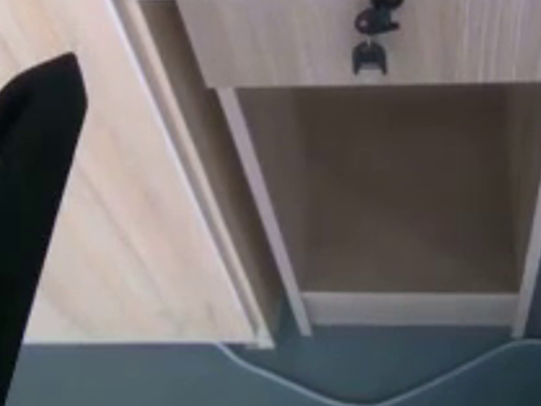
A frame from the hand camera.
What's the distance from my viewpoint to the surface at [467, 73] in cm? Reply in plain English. Depth: 60.6 cm.
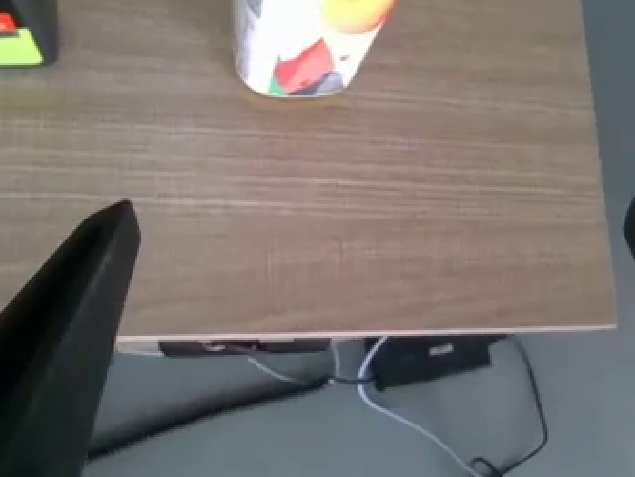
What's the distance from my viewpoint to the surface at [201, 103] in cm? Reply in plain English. Depth: 30.6 cm.
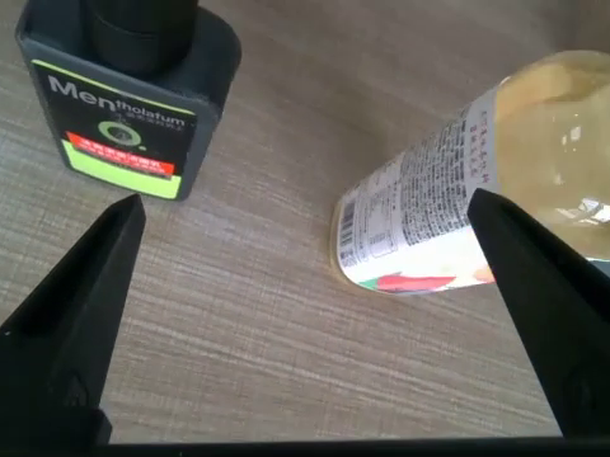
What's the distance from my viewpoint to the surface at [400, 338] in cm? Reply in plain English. Depth: 23.5 cm.
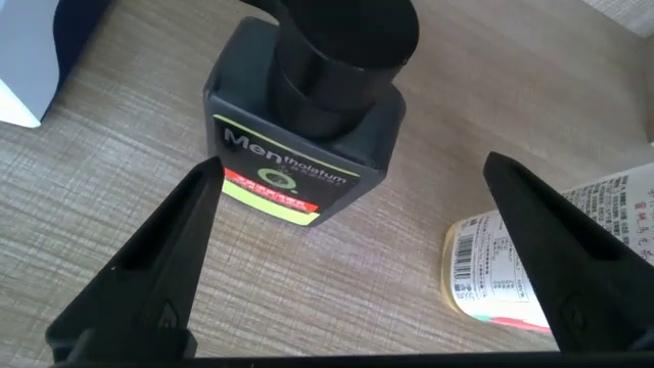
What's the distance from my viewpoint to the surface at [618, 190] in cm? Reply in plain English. Depth: 12.0 cm.
